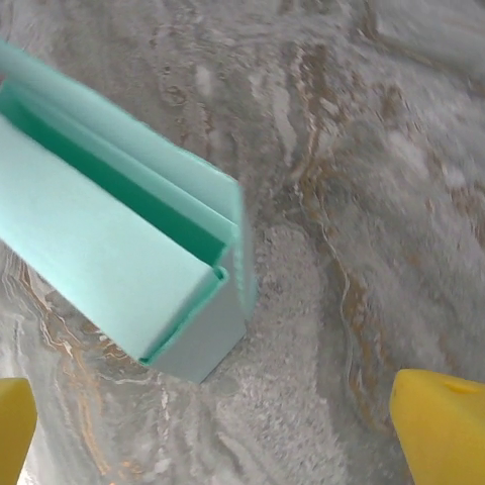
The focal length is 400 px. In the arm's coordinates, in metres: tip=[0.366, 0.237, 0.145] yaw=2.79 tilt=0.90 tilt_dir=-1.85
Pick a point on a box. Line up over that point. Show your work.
Box: at (75, 232)
Where the gripper would land: (234, 415)
Error right in the picture ≈ -0.050 m
Error up in the picture ≈ 0.058 m
Picture right, in the arm's axes = (cos(yaw), sin(yaw)) = (cos(2.79), sin(2.79)) = (-0.939, 0.344)
Picture up, in the arm's axes = (-sin(yaw), cos(yaw)) = (-0.344, -0.939)
Move = error right × picture right + error up × picture up = -0.050 × (-0.939, 0.344) + 0.058 × (-0.344, -0.939) = (0.027, -0.072) m
Goal = tip + move = (0.366, 0.237) + (0.027, -0.072) = (0.393, 0.165) m
Distance to move = √(0.027² + (-0.072)²) = 0.077 m
Lined up before moving (within 0.02 m)? 0.077 ≥ 0.02, so no
